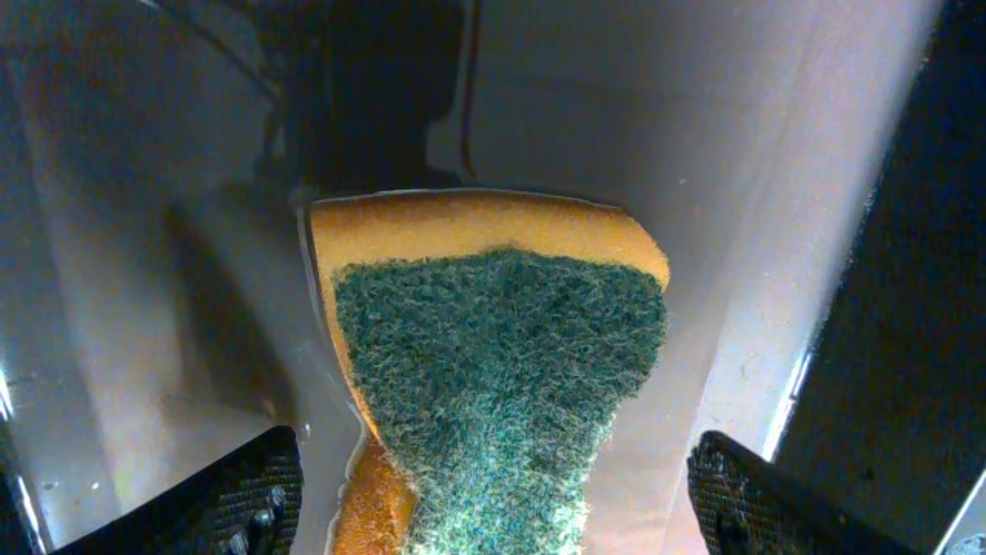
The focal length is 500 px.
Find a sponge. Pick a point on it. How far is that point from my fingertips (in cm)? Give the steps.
Where the fingertips would meet: pixel (493, 455), depth: about 9.5 cm
Sponge: pixel (490, 287), depth: about 7.6 cm
Ahead = object depth - fingertip depth = 7.6 - 9.5 = -1.9 cm
Right of the fingertips: about 0.0 cm
Down from the fingertips: about -3.2 cm
Straight-line distance = sqrt(ahead^2 + right^2 + down^2) = sqrt((-1.9)^2 + 0.0^2 + (-3.2)^2) = 3.7 cm
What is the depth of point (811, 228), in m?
0.114
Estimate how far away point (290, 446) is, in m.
0.093
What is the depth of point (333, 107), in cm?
7.9
